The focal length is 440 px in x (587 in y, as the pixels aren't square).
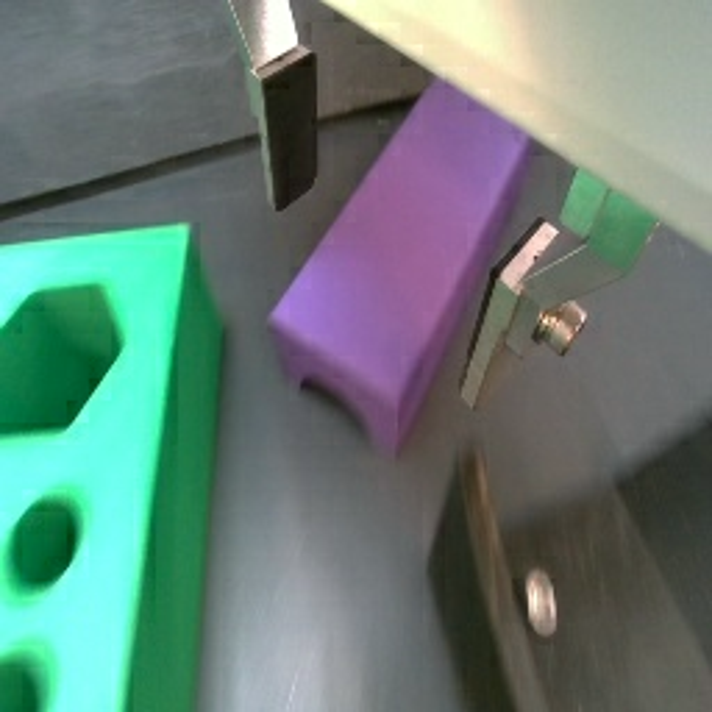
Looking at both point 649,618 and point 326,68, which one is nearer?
point 649,618

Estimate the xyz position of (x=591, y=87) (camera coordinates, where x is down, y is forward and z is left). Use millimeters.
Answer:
(-28, 60, -34)

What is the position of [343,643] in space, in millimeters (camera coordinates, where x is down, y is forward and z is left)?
(75, 153, 2)

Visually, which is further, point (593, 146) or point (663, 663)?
point (663, 663)

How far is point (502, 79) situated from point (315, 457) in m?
0.137

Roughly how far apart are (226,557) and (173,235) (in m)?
0.097

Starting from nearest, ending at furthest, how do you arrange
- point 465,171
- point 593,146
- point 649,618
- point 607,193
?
point 593,146
point 607,193
point 649,618
point 465,171

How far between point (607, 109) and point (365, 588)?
0.138m

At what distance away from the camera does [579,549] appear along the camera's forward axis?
0.156 meters

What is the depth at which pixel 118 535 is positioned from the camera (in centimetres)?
12.1

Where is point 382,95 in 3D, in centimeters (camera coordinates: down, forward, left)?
(-12.5, 27.4, -2.2)

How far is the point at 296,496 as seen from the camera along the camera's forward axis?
177 mm

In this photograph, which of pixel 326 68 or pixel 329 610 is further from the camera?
pixel 326 68

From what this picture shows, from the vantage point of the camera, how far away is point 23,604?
11.5 centimetres

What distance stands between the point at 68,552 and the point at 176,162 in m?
0.184

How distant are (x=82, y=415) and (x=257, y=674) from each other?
8.8 centimetres

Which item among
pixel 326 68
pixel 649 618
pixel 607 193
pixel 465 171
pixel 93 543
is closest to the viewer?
pixel 607 193

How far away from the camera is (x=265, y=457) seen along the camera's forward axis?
18.4cm

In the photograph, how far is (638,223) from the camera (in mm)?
86

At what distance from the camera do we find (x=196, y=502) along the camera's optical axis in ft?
0.530

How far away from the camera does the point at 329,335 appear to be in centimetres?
16.6

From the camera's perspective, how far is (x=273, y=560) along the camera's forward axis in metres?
0.166

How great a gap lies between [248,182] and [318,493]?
0.505 ft
